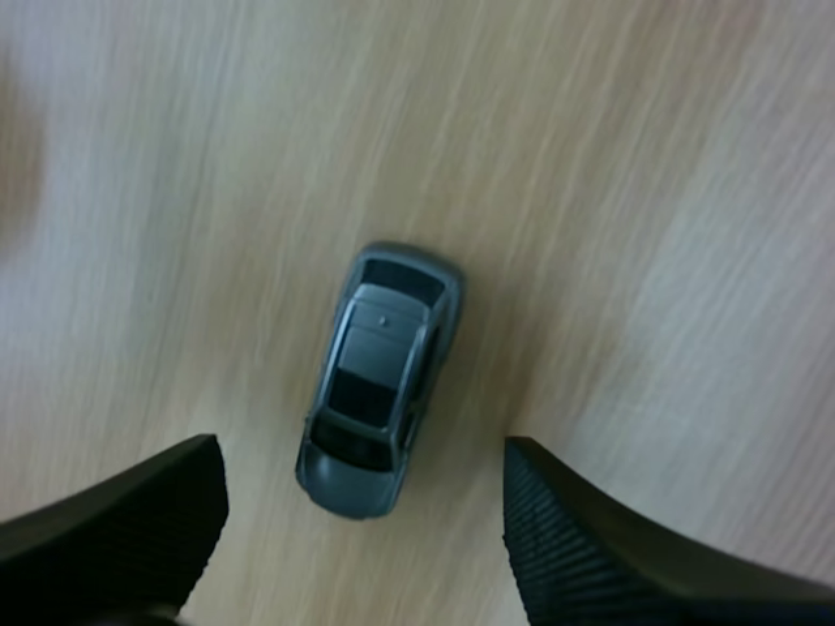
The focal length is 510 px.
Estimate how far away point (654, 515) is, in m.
0.129
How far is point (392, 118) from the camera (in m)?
0.114
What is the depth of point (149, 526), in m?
0.086
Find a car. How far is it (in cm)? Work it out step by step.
Position in the image: (398, 309)
Edge pixels: (323, 363), (429, 398)
Size in pixels = √((429 - 323)² + (398 - 363)²) = 112 px
True size ≈ 2.4 cm
Distance from the camera = focal length × true size / size in pixels = 510 × 2.4 / 112 = 10.9 cm
